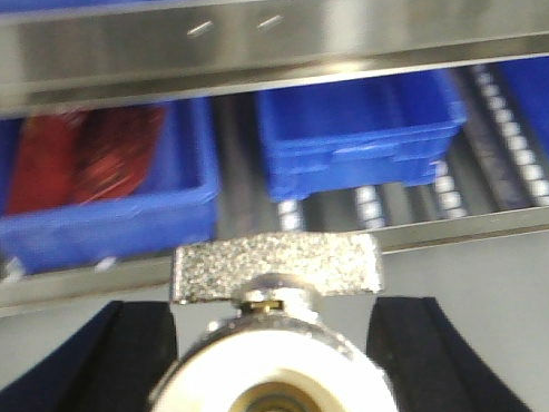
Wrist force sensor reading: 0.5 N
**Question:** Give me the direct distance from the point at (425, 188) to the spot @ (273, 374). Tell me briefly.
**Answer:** The distance is about 104.6cm.

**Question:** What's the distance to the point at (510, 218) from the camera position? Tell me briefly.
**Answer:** 111.6cm.

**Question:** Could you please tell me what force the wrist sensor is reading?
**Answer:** 0.5 N

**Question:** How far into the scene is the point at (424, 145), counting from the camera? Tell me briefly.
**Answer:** Close to 90.9cm.

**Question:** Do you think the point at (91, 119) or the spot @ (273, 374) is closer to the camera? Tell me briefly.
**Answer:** I'd say the spot @ (273, 374).

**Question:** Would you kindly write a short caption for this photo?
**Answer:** Plastic crates sit on a metal roller rack behind a shiny metallic piece in the foreground.

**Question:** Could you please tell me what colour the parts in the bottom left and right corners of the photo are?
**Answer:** They are black.

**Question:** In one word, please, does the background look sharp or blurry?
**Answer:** Blurry

